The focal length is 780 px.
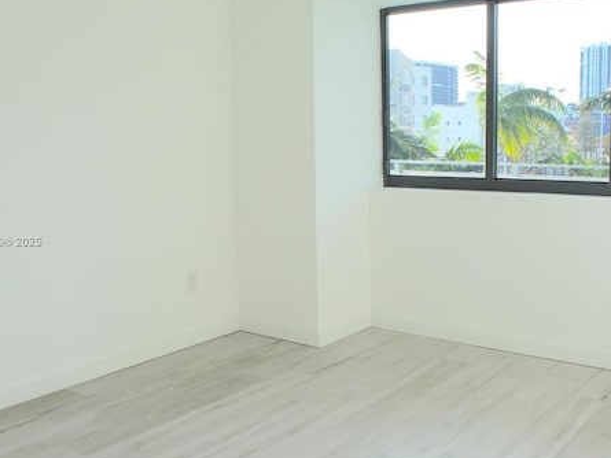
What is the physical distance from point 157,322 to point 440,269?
1.64 meters

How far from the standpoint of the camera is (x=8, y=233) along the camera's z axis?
3550 mm

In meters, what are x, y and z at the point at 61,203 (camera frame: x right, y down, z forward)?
(-1.18, -0.12, 3.76)

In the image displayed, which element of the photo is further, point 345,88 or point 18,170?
point 345,88

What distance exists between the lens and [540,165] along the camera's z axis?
4.27 m

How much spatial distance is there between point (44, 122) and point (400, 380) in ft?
6.95

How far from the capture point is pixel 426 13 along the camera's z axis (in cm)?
459

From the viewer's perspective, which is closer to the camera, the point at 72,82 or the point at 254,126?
the point at 72,82

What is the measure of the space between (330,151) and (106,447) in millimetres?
2090

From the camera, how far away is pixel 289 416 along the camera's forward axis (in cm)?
344

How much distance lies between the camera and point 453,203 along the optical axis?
14.5ft

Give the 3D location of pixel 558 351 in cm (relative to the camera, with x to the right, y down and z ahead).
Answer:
(133, 65, 410)

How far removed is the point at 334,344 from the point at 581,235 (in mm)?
1489

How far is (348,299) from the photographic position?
4.67m

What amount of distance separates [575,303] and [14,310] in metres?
2.79

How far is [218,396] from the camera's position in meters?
3.70

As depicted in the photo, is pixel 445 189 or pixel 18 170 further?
pixel 445 189

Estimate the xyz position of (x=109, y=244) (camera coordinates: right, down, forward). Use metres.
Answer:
(-1.01, 0.08, 4.01)

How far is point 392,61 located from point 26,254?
243 cm

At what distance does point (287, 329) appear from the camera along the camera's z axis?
181 inches

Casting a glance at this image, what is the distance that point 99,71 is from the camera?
3.89 m
